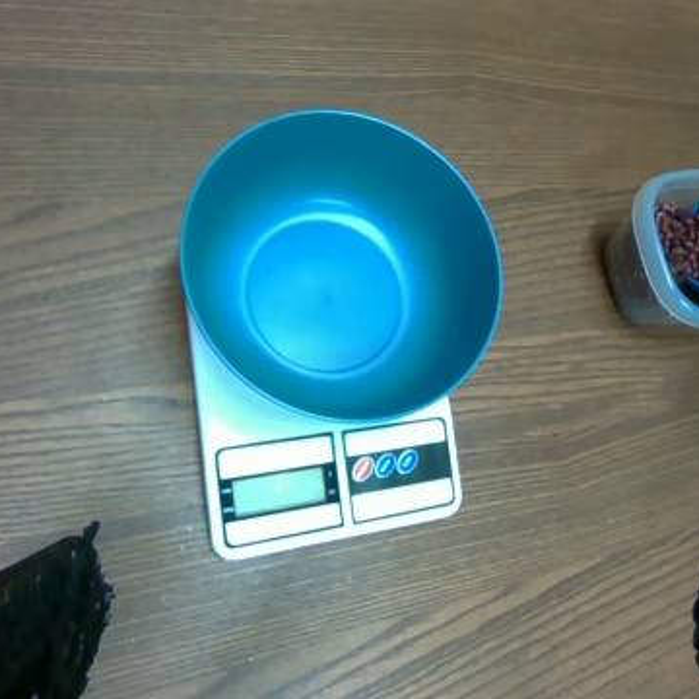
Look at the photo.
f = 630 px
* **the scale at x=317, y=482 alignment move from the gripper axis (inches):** left 2.2, then down 6.2
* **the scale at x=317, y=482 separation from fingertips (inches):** 11.1
